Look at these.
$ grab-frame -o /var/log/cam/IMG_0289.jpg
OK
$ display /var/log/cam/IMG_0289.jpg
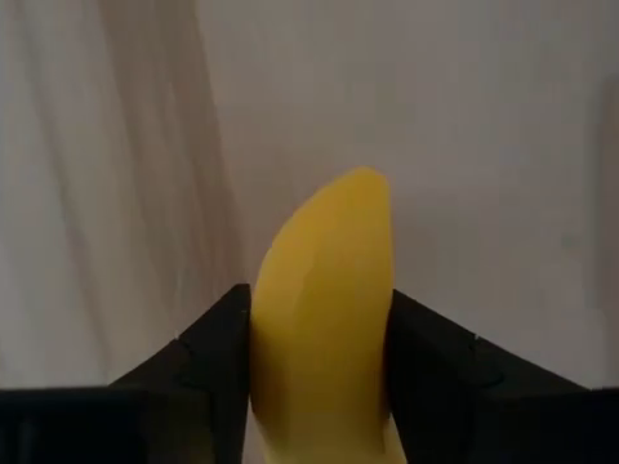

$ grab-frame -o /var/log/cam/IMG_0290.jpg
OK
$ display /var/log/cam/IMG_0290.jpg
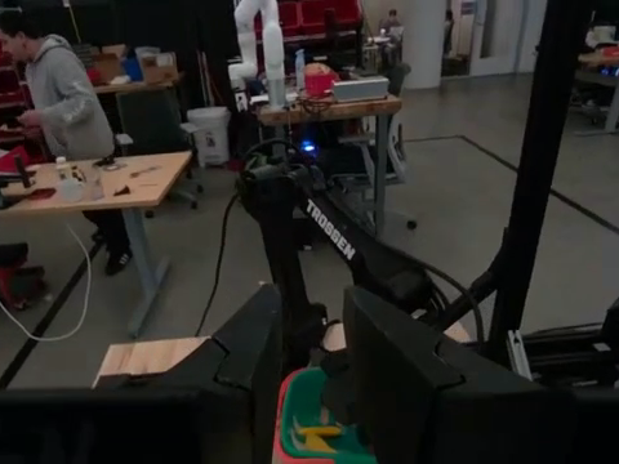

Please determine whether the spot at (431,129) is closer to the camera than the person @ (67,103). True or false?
false

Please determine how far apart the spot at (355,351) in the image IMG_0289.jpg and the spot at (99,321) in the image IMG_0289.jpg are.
92mm or so.

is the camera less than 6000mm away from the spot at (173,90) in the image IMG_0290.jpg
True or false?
true

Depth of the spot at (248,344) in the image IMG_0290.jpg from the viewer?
That's 71mm.

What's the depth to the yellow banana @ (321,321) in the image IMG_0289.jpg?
Around 82mm.

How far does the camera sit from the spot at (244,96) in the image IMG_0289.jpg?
Approximately 122mm.

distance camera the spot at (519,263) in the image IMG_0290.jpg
I'd say 658mm.

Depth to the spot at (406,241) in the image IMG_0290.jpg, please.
Maybe 3012mm.

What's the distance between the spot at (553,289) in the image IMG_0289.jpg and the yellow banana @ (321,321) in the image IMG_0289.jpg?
Estimated: 96mm.

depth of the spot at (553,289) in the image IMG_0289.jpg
Close to 140mm.

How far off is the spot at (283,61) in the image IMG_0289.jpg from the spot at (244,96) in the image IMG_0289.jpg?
15mm or so.

